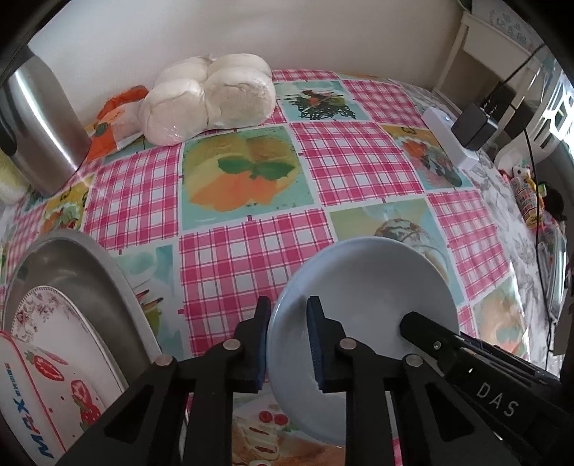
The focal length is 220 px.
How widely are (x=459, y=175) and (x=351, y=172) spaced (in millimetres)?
180

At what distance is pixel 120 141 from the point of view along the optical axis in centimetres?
18.7

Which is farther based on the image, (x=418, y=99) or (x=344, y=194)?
(x=418, y=99)

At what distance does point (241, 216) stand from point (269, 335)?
4.29 inches

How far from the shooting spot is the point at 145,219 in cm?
16.9

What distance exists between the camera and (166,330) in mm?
137

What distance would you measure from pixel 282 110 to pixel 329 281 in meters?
0.228

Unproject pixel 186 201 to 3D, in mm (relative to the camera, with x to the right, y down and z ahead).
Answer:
(-88, -40, 178)

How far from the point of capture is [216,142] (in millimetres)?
206

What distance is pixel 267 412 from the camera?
0.120m

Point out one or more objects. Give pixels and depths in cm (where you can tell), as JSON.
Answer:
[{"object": "white strawberry-print dish", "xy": [47, 402]}, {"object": "steel basin", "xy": [83, 265]}, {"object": "steel thermos", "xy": [40, 118]}, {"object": "pink-check oilcloth", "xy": [251, 258], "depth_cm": 16.3}, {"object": "orange packet", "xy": [118, 115], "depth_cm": 17.6}, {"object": "white power strip", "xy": [448, 136], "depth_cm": 22.8}]

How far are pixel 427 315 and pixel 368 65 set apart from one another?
0.496 meters

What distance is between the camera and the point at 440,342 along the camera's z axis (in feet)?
0.306

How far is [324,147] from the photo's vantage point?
0.692 ft

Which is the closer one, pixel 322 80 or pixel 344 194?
pixel 344 194

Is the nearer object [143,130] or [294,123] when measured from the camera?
[143,130]

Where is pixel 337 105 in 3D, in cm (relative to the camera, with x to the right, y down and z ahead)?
(7.2, -19.7, 25.6)

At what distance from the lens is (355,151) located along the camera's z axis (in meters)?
0.213
